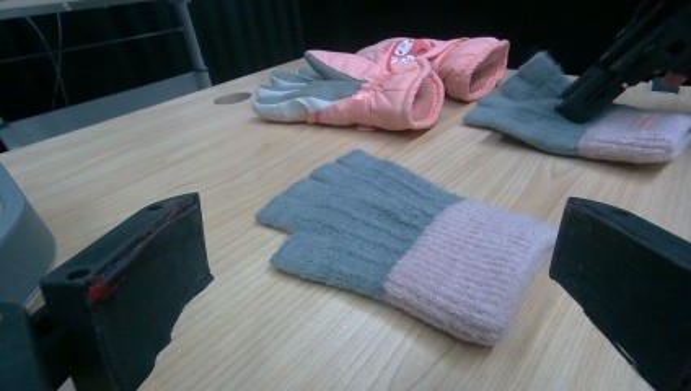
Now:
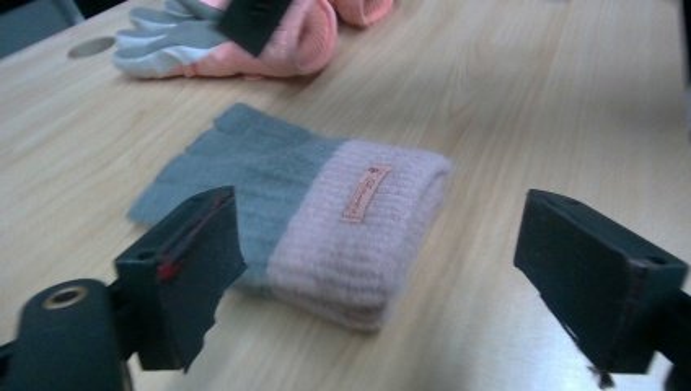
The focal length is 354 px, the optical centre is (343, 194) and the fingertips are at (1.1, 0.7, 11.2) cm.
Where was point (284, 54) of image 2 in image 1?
[400, 109]
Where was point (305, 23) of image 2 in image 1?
[419, 89]
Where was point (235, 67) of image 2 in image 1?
[352, 118]
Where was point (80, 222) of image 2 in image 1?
[211, 215]
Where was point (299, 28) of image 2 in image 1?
[416, 90]
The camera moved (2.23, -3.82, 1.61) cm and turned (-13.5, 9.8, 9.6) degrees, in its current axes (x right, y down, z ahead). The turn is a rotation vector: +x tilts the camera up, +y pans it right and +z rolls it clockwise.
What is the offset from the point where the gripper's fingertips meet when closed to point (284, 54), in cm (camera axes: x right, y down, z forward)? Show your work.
Same point in image 1: (400, 109)
Lens distortion: small
With the camera's turn undone = (400, 109) rotated by (13.5, -9.8, -9.6) degrees = (318, 11)
Shift in y = 11 - 54 = -43 px
Pixels from centre = 11 - 194 = -183 px
Depth = (focal length * move down - pixels from centre * move ahead) / shift = (354 * (-3.82) - (-183) * 1.61) / (-43) = (-1352.28 - (-294.63)) / (-43) = -1057.65 / (-43) = 24.6 cm
Right of the camera: about -4.2 cm
Down from the camera: about -9.9 cm
Offset = (right, down, depth) - fingertips = (-4.2, -9.9, 24.6) - (1.1, 0.7, 11.2) = (-5.3, -10.6, 13.4) cm
Between the fingers? no
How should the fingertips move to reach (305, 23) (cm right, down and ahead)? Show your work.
Same point in image 1: (419, 89)
Lens distortion: small
With the camera's turn undone = (419, 89) rotated by (13.5, -9.8, -9.6) degrees = (335, -15)
Shift in y = -15 - 23 = -38 px
Pixels from centre = -15 - 194 = -209 px
Depth = (focal length * move down - pixels from centre * move ahead) / shift = (354 * (-3.82) - (-209) * 1.61) / (-38) = (-1352.28 - (-336.49)) / (-38) = -1015.79 / (-38) = 26.7 cm
Right of the camera: about -2.9 cm
Down from the camera: about -13.0 cm
Offset = (right, down, depth) - fingertips = (-2.9, -13.0, 26.7) - (1.1, 0.7, 11.2) = (-4.0, -13.7, 15.5) cm
Between the fingers? no
